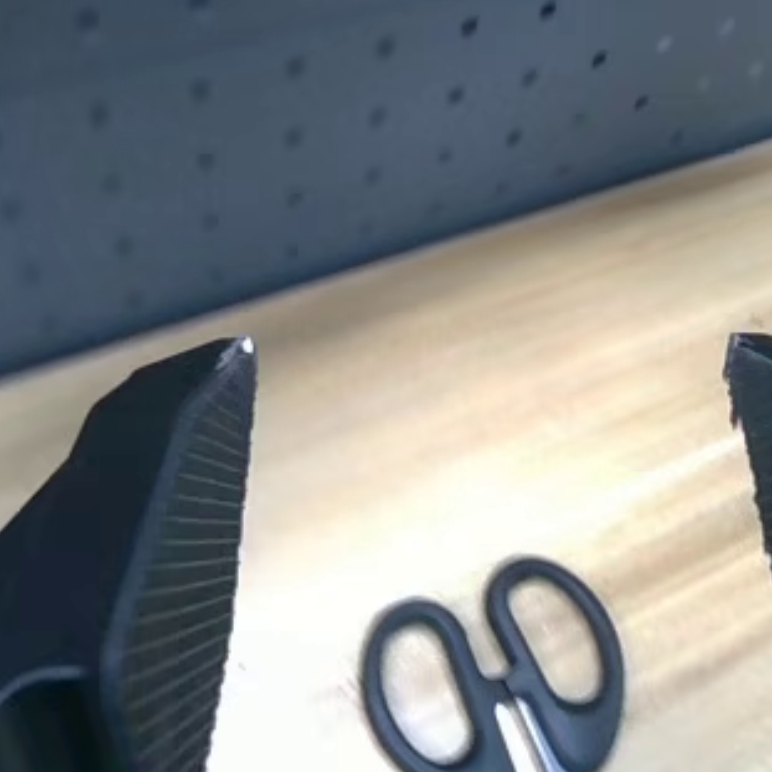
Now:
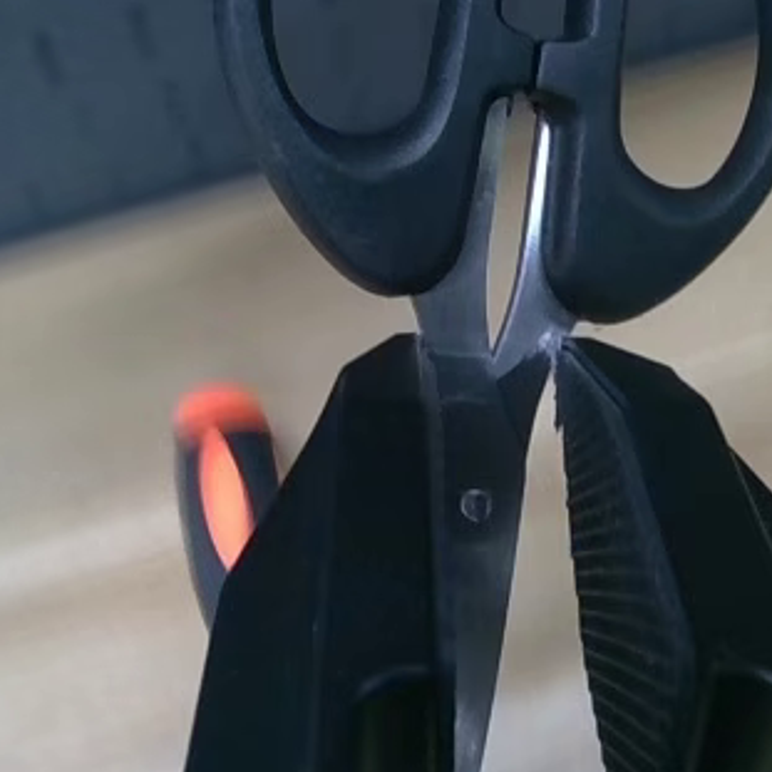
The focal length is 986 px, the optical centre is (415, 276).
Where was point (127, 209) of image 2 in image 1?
out of view
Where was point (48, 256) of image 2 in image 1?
out of view
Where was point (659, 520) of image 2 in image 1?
on the gripper
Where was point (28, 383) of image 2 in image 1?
out of view
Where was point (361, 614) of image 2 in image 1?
on the gripper
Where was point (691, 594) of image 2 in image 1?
on the gripper
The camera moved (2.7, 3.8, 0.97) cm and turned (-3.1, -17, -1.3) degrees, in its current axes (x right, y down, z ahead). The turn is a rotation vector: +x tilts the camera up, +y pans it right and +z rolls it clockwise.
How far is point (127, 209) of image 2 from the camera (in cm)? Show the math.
Match in image 1: out of view, so can't triangulate
Estimated depth ≈ 29.3 cm
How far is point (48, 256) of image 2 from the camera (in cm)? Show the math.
Match in image 1: out of view, so can't triangulate
Estimated depth ≈ 28.8 cm
